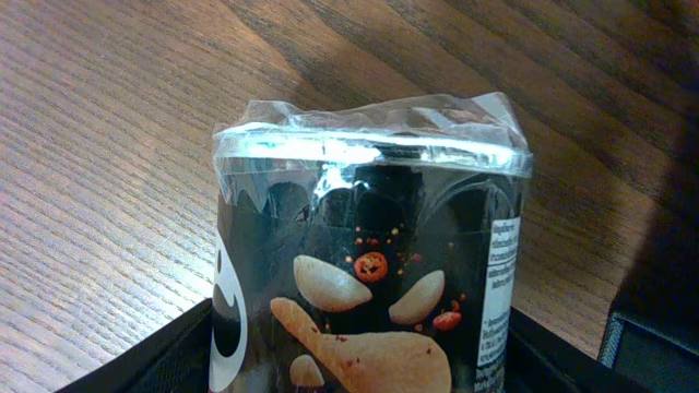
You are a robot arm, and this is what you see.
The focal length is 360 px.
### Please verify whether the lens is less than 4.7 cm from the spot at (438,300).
No

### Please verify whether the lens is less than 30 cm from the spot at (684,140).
Yes

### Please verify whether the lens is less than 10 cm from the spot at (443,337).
Yes

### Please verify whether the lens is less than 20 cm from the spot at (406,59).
Yes

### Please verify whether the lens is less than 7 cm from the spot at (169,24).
No

